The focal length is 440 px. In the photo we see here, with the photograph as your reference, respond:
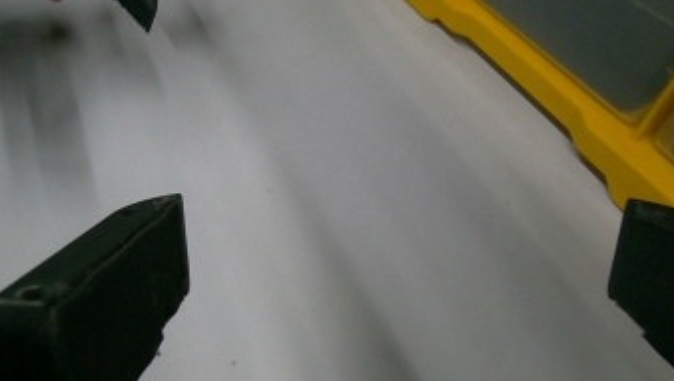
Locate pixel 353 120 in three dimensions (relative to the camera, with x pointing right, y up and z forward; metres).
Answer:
(0.009, 0.035, 0.218)

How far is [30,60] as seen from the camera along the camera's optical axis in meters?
0.27

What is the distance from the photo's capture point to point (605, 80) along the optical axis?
0.17 m

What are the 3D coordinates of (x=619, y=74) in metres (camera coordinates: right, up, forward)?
(0.112, 0.046, 0.165)

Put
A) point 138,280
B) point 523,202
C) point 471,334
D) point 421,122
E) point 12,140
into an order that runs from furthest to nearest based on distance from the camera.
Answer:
1. point 12,140
2. point 421,122
3. point 523,202
4. point 471,334
5. point 138,280

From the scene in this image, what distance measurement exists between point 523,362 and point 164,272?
0.13 meters

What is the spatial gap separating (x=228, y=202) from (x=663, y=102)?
17.8 cm

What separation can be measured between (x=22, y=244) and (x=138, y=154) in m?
0.06

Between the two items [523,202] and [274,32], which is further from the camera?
[274,32]

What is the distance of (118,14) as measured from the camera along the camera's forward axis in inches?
11.31

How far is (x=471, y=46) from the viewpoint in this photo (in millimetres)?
238

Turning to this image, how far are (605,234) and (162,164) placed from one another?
7.98 inches

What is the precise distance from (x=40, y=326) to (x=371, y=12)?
0.821ft

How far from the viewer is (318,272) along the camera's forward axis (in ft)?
0.58

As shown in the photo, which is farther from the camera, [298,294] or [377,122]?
[377,122]

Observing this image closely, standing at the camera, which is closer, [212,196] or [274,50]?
[212,196]

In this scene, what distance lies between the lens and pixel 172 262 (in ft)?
0.27

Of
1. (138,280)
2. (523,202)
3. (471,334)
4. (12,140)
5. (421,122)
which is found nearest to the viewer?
(138,280)

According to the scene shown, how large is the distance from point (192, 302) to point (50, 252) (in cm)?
7.3

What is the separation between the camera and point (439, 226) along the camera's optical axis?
0.18 meters

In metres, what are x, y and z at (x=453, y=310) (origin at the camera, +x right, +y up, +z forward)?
(0.044, -0.045, 0.164)

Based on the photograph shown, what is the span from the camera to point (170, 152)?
0.22m

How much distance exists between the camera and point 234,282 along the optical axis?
0.588ft
